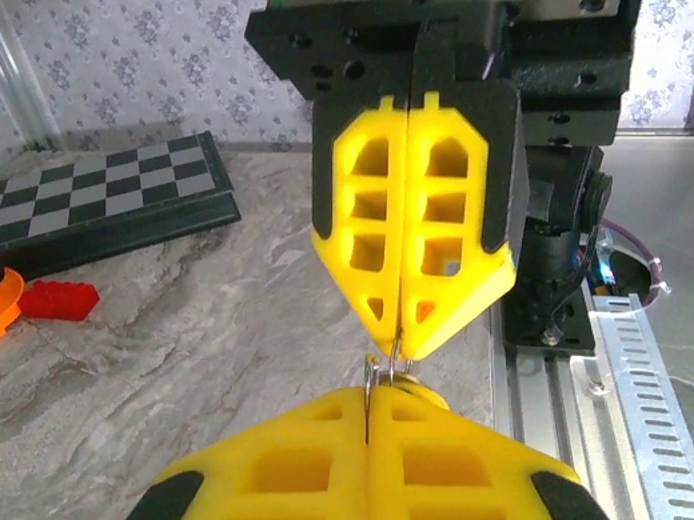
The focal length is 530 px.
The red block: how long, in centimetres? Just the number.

7.3

